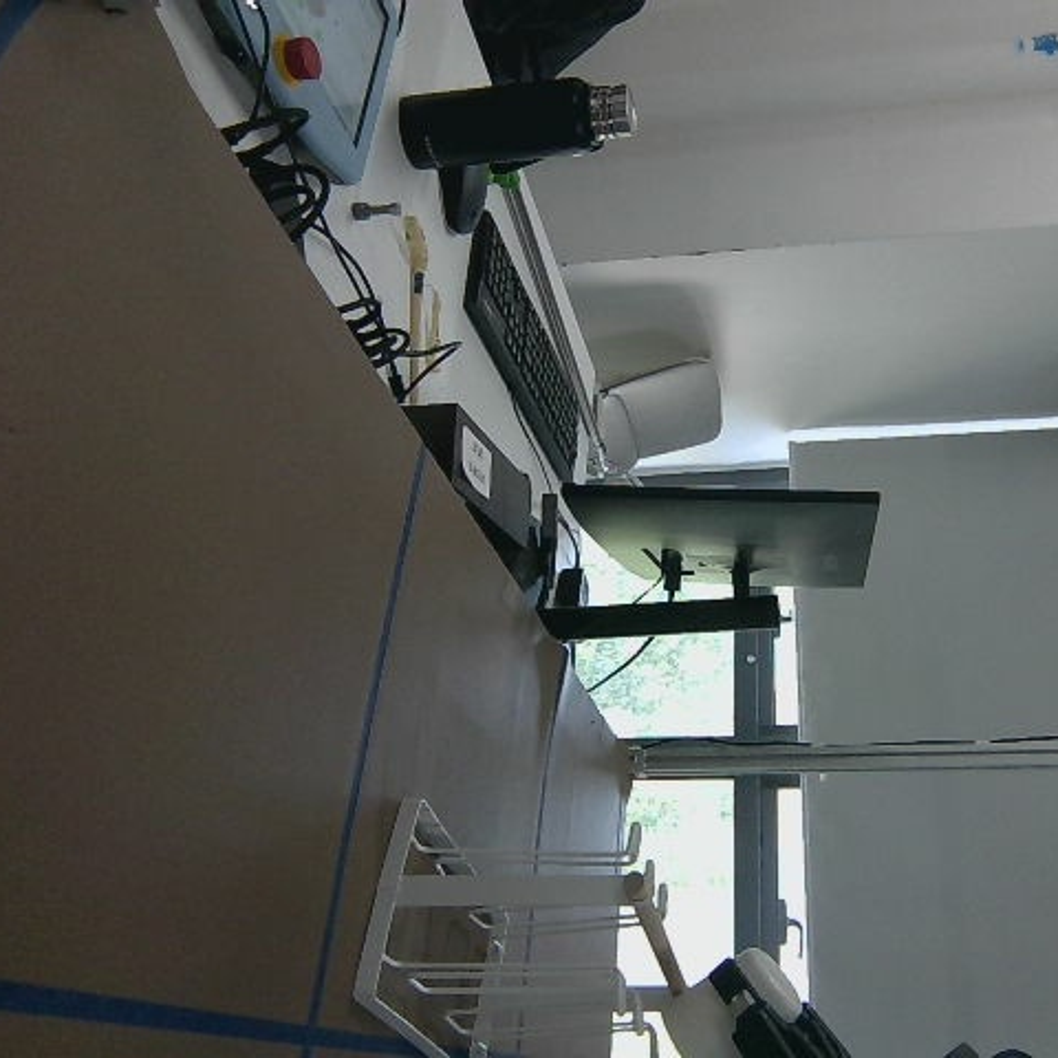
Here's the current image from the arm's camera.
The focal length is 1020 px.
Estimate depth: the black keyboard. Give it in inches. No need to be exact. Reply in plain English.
Estimated at 49 inches.
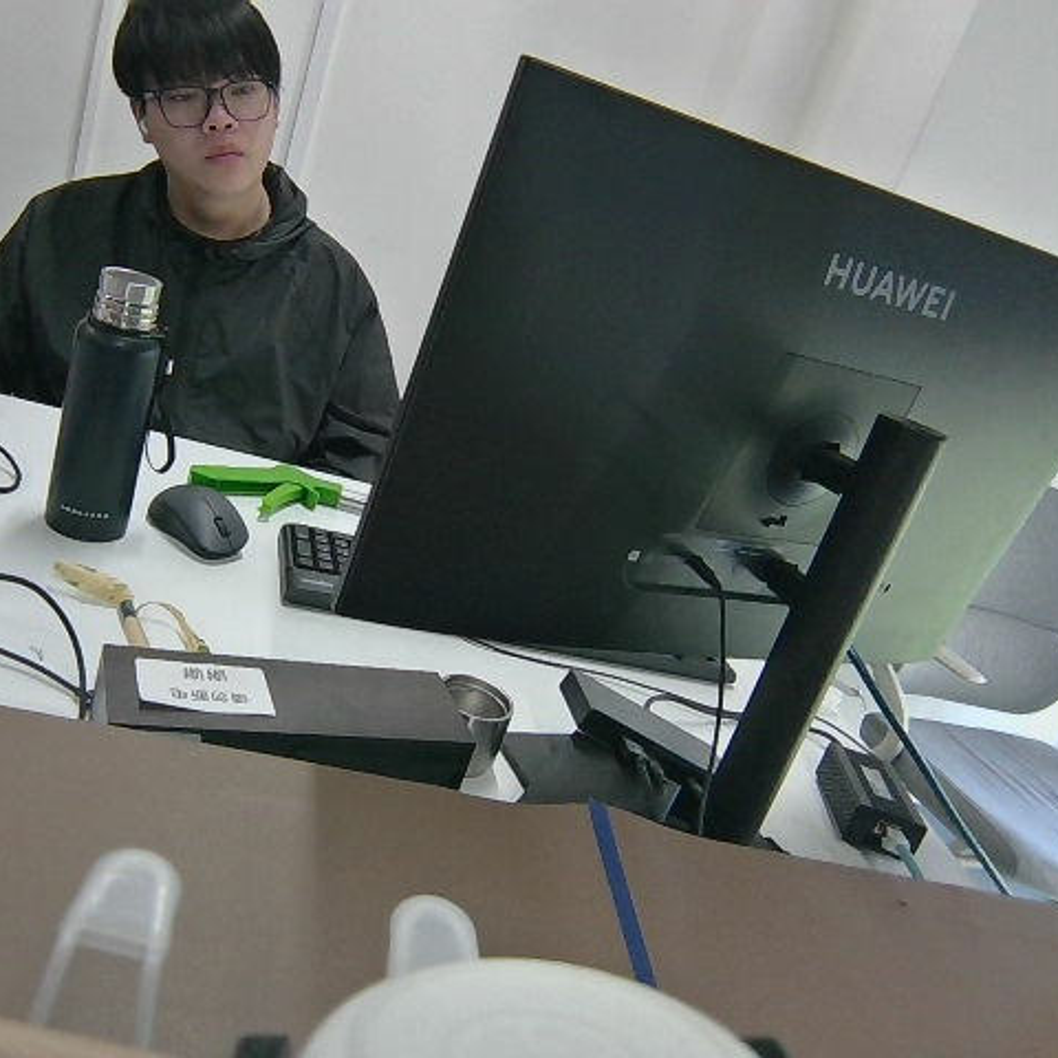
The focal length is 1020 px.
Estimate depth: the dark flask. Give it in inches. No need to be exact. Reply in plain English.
Estimated at 32 inches.
